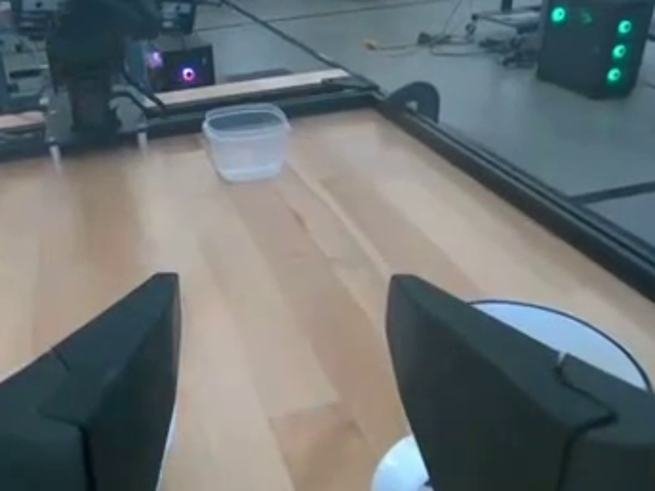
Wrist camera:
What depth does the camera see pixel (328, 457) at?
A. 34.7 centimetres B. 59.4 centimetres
A
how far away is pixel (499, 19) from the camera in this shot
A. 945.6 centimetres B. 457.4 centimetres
B
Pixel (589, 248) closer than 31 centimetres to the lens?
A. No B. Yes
A
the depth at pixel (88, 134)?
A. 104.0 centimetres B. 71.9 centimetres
B
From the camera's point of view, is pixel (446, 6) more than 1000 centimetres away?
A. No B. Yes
A
